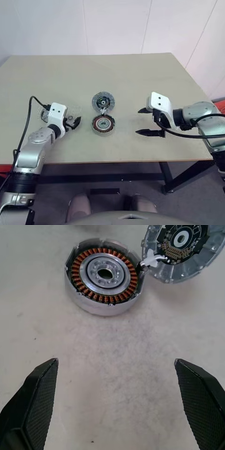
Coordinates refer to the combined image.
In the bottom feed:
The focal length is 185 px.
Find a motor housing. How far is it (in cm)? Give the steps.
Location: (105, 275)
Endpoints: (68, 259), (139, 294)
Size in the image = sqrt((139 - 68)^2 + (294 - 259)^2) = 79 px
True size ≈ 8.7 cm
Depth = focal length * true size / size in the image = 185 * 8.7 / 79 = 20.4 cm
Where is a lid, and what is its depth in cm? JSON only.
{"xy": [186, 247], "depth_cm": 17.5}
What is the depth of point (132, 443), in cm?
15.9
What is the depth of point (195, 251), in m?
0.168
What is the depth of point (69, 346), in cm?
19.0
